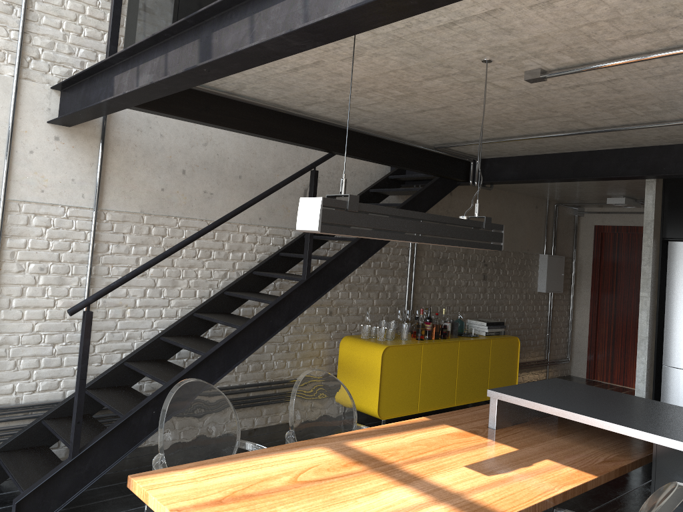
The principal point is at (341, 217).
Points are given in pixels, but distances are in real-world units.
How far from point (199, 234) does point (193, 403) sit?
1.29m

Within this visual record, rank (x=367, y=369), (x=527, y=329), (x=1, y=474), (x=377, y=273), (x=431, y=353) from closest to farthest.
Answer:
(x=1, y=474)
(x=367, y=369)
(x=431, y=353)
(x=377, y=273)
(x=527, y=329)

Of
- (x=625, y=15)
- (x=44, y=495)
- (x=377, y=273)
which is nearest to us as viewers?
(x=625, y=15)

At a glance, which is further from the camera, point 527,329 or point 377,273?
point 527,329

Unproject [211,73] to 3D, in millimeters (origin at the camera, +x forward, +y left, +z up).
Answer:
(2426, 536, 595)

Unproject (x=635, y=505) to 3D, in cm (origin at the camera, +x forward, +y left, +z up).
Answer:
(401, -200, -196)

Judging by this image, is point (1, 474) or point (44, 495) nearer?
point (44, 495)

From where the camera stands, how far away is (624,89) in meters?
2.92

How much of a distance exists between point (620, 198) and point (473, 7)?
571cm

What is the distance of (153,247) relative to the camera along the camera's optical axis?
4405 millimetres

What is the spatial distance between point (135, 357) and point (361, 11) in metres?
3.23

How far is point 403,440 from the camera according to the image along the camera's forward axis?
8.79 ft

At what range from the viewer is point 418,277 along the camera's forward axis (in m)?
6.40

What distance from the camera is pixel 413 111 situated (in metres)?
3.72

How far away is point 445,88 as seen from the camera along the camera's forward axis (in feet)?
10.4

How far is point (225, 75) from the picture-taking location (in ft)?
8.00

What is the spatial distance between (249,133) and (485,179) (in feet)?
7.70

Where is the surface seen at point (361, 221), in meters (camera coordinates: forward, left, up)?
(2.08, -0.07, -0.01)

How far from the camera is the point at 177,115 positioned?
11.2 feet

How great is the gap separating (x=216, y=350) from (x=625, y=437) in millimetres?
2373

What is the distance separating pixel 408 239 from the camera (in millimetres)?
2242

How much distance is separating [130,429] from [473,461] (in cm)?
198

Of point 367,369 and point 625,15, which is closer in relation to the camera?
point 625,15
